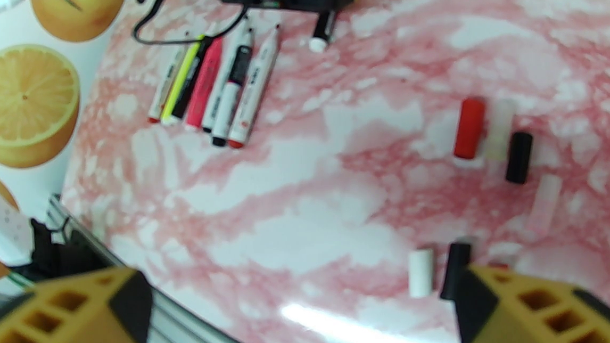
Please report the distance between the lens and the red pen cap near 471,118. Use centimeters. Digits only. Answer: 21
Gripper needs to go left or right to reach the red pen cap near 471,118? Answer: right
